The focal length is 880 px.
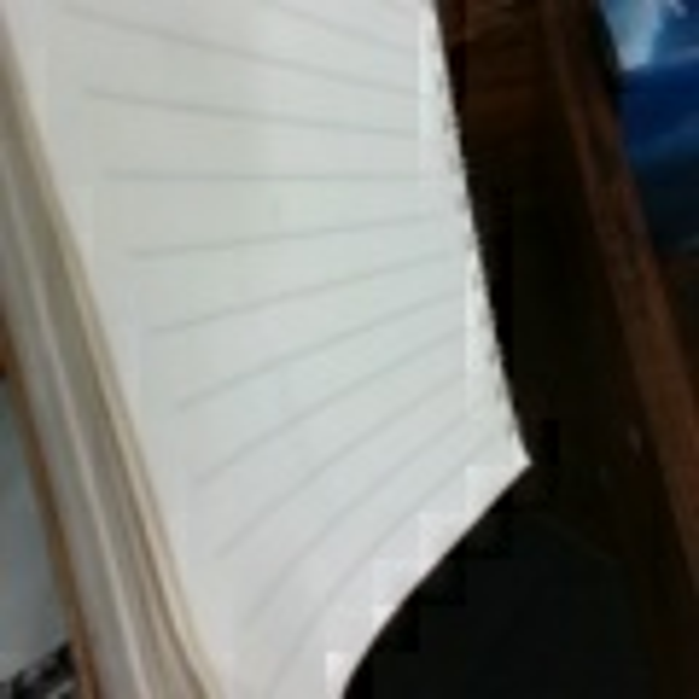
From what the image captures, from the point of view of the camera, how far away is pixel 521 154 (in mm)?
336

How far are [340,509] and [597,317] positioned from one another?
0.171 meters

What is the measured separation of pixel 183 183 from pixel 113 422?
33 mm

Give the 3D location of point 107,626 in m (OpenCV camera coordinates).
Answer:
(-0.026, 0.024, 0.086)

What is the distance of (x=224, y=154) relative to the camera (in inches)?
4.45

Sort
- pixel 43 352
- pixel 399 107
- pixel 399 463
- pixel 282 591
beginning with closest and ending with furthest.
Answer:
pixel 43 352, pixel 282 591, pixel 399 463, pixel 399 107

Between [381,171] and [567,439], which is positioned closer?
[381,171]

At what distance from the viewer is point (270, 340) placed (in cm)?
11.5

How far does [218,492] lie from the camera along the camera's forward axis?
98mm

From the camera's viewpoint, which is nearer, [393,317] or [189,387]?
[189,387]

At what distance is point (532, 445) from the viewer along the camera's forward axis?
15.40 inches

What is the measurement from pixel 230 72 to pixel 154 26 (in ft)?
0.048

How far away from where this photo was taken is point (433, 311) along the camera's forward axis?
0.172 metres

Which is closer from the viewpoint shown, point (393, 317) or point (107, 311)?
point (107, 311)

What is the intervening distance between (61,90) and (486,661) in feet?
1.334

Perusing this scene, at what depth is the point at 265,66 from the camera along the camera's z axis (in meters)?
0.126

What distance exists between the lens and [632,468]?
10.73 inches

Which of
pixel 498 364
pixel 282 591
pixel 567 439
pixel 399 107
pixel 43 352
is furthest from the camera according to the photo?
pixel 567 439

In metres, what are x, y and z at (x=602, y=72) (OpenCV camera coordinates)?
(0.064, -0.087, 0.255)

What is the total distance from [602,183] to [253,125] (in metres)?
0.148

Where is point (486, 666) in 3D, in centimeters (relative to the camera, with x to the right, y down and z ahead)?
(5.4, 14.6, 44.7)

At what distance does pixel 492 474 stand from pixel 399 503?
4.6 cm

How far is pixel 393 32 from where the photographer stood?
0.172 metres
